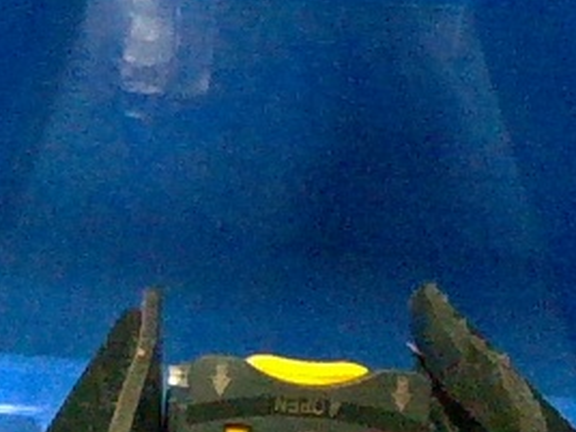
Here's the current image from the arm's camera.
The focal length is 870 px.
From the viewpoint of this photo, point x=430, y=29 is 25.3 in away.
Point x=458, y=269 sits 19.2 in from the camera.
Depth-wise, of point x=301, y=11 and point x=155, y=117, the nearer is point x=155, y=117.
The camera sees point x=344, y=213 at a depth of 20.1 in.
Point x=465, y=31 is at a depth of 25.2 in.
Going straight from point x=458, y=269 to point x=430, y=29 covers 9.0 in.
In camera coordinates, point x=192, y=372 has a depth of 3.6 in.
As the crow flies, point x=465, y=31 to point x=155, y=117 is 9.6 in.
